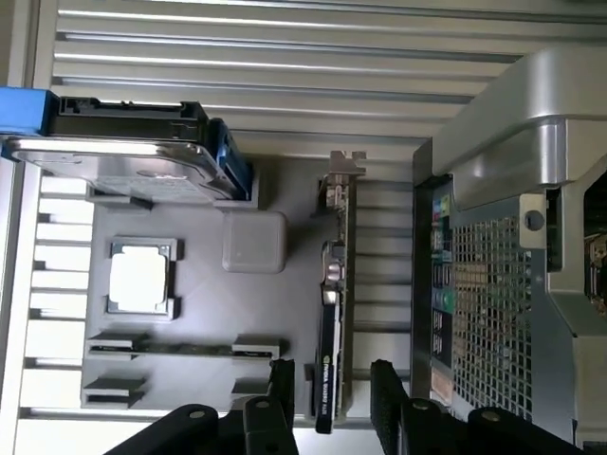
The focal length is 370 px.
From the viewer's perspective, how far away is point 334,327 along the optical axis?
0.230 m

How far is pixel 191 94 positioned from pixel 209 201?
0.352ft

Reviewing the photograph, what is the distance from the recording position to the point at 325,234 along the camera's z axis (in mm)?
314

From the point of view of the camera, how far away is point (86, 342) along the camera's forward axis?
281 millimetres

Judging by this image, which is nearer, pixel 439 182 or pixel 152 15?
pixel 439 182

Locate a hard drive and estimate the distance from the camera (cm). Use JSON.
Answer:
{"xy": [123, 164], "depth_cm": 18.5}

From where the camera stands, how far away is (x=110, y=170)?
19.7cm

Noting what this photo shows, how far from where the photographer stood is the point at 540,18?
0.334 m

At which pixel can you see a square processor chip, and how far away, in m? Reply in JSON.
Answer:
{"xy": [142, 279], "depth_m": 0.293}

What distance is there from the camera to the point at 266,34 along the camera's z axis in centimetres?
33.0

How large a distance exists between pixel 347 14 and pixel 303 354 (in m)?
0.299

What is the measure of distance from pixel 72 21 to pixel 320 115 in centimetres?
23.6

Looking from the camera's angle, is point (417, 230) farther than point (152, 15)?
No

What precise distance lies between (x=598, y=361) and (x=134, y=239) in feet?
0.982

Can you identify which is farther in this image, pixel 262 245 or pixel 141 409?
pixel 141 409

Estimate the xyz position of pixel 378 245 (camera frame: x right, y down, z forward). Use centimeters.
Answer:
(6.5, 1.2, 31.8)

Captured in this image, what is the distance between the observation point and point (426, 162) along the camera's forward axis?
0.281 meters

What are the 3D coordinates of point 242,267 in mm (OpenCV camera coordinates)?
(-27, 16, 170)

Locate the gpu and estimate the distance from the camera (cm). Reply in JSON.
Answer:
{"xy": [337, 284], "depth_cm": 23.3}

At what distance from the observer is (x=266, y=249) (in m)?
0.170
